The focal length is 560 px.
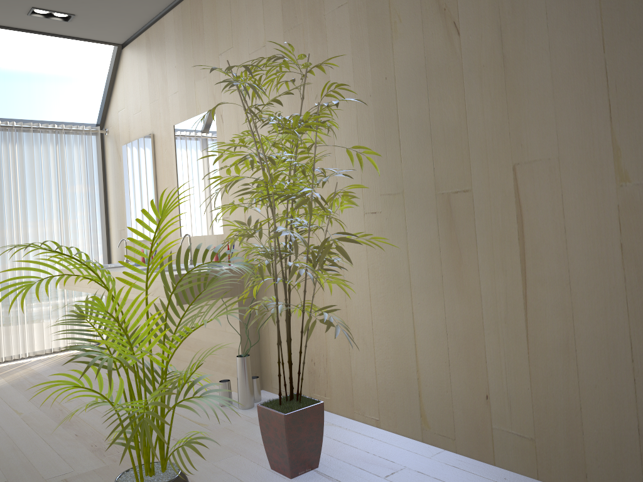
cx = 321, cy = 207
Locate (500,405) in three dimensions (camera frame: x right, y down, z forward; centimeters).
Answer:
(69, 77, 216)

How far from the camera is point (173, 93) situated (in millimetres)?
4273

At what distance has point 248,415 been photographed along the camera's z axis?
2995 mm

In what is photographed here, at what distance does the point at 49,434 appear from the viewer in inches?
115

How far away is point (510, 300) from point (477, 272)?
174mm

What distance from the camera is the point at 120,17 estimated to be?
14.5 feet

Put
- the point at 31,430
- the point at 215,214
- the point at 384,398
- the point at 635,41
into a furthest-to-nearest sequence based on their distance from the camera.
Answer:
the point at 215,214, the point at 31,430, the point at 384,398, the point at 635,41

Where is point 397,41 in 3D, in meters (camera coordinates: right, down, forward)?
(0.34, -0.75, 2.50)

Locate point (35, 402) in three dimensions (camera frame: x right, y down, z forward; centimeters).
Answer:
(-182, 124, 353)

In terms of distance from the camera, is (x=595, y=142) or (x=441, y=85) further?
(x=441, y=85)

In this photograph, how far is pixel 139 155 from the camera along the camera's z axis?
4.78 m

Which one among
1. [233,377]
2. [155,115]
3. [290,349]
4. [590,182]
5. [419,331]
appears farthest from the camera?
[155,115]

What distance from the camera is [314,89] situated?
2964 mm

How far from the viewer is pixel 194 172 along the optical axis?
4052 millimetres

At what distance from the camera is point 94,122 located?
14.8 m

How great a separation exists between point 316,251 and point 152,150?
2.67m

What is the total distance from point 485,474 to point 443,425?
295 millimetres

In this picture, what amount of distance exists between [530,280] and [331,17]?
164 centimetres

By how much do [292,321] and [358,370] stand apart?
1.87 ft

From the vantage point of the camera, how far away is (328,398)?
2.96 meters

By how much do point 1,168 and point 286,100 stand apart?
10.0 ft

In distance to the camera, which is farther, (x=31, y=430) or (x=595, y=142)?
(x=31, y=430)
